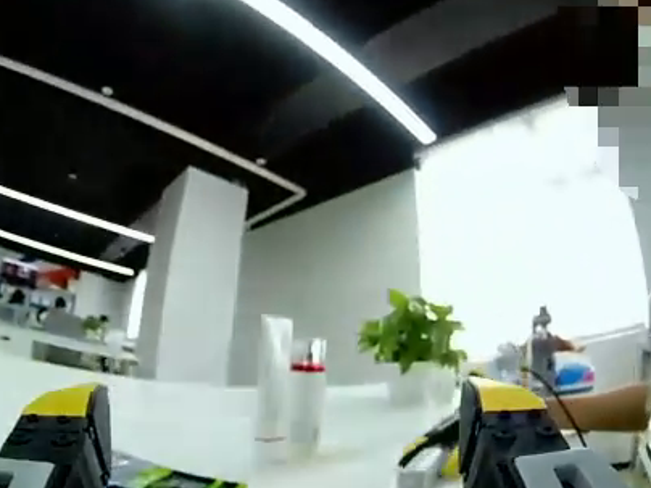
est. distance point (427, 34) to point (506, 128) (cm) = 112
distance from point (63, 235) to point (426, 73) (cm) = 614
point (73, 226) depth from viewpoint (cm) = 464
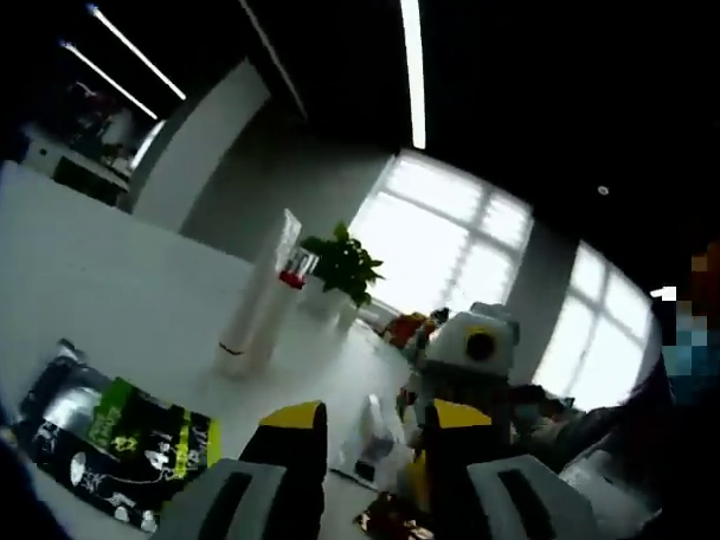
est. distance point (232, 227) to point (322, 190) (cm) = 133
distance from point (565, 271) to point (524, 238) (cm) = 64
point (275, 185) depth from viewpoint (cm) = 307
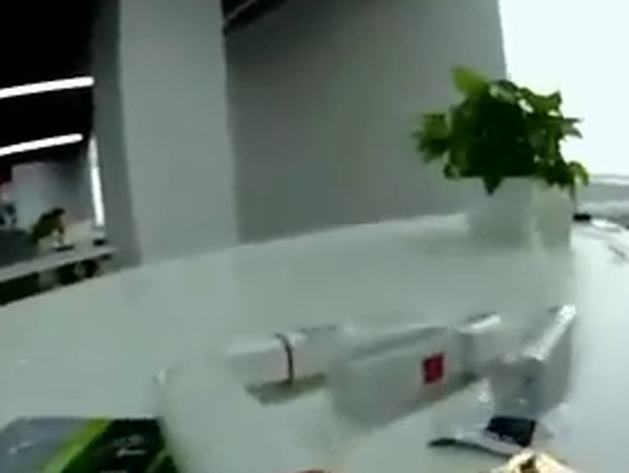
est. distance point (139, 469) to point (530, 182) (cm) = 90
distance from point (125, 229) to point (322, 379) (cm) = 285
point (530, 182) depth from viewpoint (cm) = 90
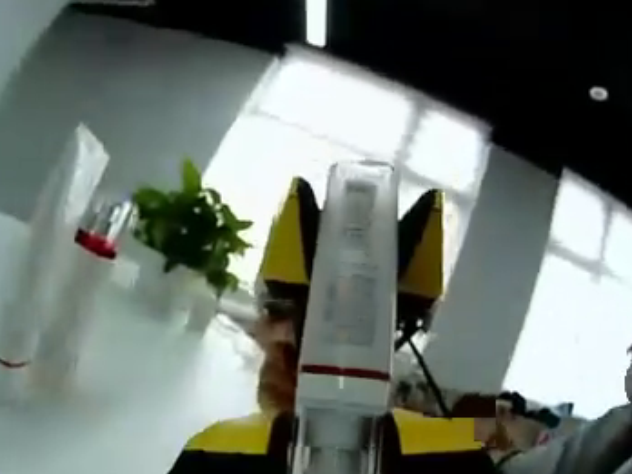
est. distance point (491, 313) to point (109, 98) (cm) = 339
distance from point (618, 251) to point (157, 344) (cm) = 333
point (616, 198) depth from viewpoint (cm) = 258
